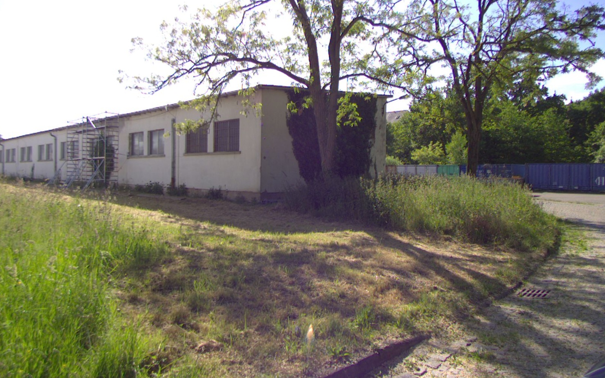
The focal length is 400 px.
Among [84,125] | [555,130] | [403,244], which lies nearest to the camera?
[403,244]

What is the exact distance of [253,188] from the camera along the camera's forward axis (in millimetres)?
16089

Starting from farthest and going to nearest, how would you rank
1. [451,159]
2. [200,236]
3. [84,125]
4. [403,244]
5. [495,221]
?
[451,159] → [84,125] → [495,221] → [403,244] → [200,236]

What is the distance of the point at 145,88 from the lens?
40.9 feet

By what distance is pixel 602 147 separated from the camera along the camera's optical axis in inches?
1929

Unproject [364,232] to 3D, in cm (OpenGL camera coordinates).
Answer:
(147, -99, -991)

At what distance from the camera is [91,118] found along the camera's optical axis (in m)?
24.8

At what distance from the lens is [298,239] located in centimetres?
805

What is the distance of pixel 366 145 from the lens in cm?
2132

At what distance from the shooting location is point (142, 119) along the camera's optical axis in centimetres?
2184

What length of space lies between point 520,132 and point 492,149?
14.2 feet

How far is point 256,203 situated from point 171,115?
7.60 meters

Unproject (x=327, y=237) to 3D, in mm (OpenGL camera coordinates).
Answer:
(497, -949, -8329)

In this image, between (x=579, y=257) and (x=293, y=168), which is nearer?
(x=579, y=257)

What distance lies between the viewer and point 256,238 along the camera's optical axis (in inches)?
310

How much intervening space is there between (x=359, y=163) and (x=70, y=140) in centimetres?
2206

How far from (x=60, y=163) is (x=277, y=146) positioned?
76.5ft

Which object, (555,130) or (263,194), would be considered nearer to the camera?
(263,194)

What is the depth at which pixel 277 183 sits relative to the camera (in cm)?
1648

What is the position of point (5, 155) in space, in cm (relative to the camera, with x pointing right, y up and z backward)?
(-3315, 355, -4252)

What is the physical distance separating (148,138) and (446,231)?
17.0 metres

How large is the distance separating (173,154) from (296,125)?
677cm

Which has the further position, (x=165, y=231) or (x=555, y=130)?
(x=555, y=130)
